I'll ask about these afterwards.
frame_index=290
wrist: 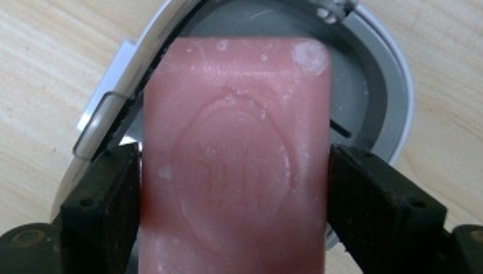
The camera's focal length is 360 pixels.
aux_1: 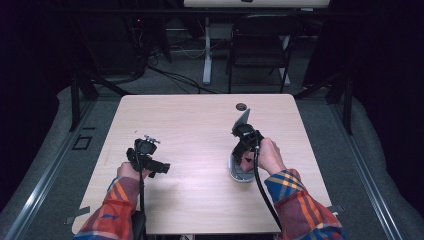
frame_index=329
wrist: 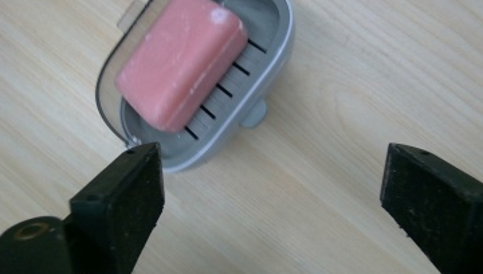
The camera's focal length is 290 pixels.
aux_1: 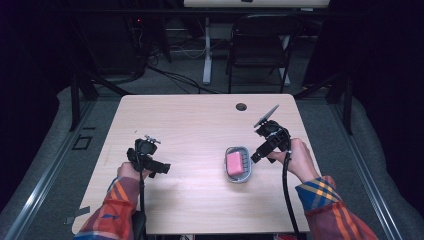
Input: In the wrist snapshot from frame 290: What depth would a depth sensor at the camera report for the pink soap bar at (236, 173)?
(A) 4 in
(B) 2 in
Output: A
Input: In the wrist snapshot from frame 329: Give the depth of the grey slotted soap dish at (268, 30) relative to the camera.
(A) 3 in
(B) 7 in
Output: B
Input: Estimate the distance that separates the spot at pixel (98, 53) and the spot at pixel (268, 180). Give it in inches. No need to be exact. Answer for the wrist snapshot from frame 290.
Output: 4 in
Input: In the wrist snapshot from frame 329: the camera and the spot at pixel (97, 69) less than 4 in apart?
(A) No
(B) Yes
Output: A
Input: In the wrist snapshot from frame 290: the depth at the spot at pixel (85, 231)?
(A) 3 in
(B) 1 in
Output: A
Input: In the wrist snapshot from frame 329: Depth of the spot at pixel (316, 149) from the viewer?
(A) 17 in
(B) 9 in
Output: B
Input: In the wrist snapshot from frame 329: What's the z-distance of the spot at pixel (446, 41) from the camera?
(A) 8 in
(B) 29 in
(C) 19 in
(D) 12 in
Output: A
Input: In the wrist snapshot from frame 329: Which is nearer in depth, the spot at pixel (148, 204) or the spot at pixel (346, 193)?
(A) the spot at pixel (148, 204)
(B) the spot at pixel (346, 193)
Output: A
